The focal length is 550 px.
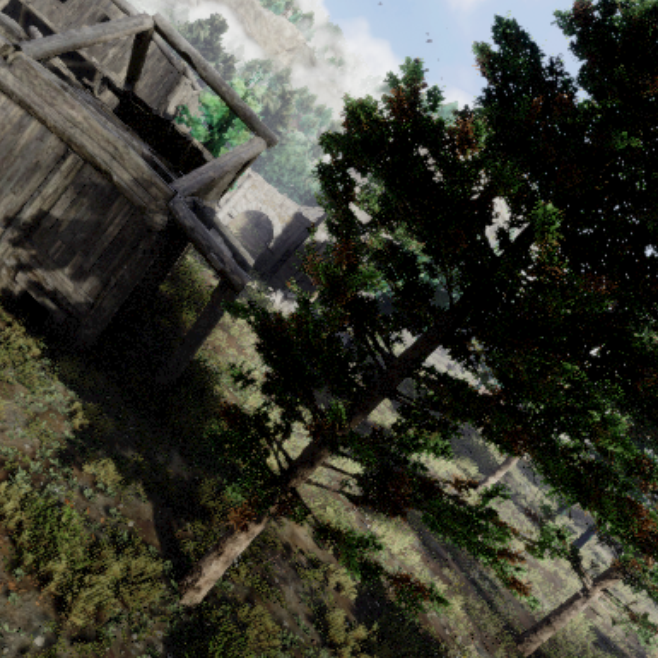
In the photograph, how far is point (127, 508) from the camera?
8.74 metres

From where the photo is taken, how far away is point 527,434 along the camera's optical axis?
19.5ft

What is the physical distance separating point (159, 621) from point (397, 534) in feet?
27.8

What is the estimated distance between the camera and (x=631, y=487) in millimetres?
4971

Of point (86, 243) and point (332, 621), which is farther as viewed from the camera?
point (86, 243)

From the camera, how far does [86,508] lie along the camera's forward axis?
805cm

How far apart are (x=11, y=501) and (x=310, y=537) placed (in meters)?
6.70

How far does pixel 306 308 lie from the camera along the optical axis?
6.40m

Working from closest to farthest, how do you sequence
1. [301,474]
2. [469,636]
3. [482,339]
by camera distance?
[482,339] → [301,474] → [469,636]

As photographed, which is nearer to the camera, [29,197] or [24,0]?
[29,197]

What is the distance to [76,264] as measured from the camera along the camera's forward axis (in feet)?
36.6

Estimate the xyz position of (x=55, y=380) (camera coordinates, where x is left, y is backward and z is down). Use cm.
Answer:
(519, -989, 95)

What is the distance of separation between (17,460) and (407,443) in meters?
5.84

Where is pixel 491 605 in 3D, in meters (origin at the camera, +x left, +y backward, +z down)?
(-4.12, -15.69, 7.17)

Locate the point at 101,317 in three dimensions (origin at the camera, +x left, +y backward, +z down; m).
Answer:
(4.95, -11.34, -0.28)

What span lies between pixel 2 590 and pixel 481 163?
7.01m

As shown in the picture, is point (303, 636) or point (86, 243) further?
point (86, 243)

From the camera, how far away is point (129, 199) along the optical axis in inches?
434

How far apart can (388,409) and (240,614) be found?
18.4 meters

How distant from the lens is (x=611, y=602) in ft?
48.4

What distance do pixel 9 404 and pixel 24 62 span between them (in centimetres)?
714

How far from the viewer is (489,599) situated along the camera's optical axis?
16.1 meters

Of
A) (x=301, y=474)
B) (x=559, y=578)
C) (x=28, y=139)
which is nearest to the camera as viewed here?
(x=301, y=474)
